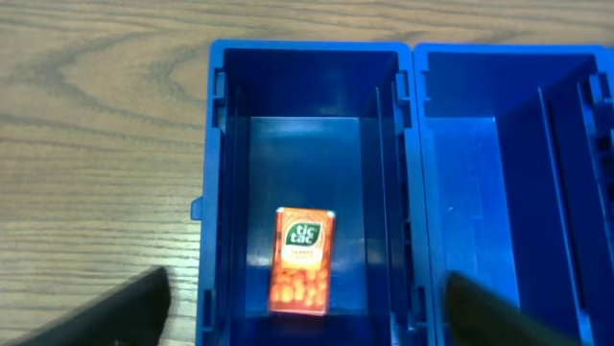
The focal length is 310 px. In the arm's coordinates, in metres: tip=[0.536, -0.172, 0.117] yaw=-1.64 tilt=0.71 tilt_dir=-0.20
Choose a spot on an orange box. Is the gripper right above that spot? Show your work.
Orange box: at (310, 246)
Where the gripper would land: (294, 271)
Error right in the image: about 0.009 m
Error up in the image: about 0.014 m
Image right, in the arm's axes = (cos(yaw), sin(yaw)) = (cos(-1.64), sin(-1.64)) = (-0.069, -0.998)
Image up, in the arm's axes = (-sin(yaw), cos(yaw)) = (0.998, -0.069)
Move = error right * image right + error up * image up = 0.009 * (-0.069, -0.998) + 0.014 * (0.998, -0.069) = (0.013, -0.010) m
Target = tip + move = (0.536, -0.172) + (0.013, -0.010) = (0.549, -0.182) m
Distance to move = sqrt(0.013^2 + (-0.010)^2) = 0.016 m
Lined up (within 0.02 m)? 0.016 < 0.02, so yes
